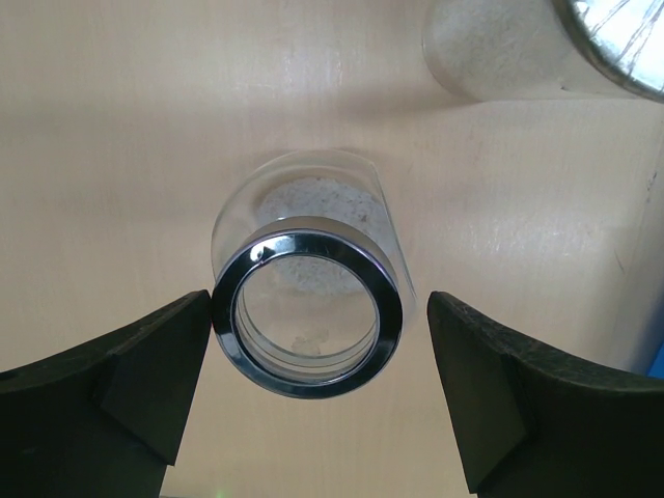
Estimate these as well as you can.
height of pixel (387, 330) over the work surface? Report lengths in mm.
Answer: It's 108 mm up.
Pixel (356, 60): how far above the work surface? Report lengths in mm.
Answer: Its height is 0 mm.
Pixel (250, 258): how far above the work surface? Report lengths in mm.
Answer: It's 108 mm up.
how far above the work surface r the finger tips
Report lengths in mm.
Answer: The tips are 100 mm up.
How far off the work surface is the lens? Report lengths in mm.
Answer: It's 234 mm up.
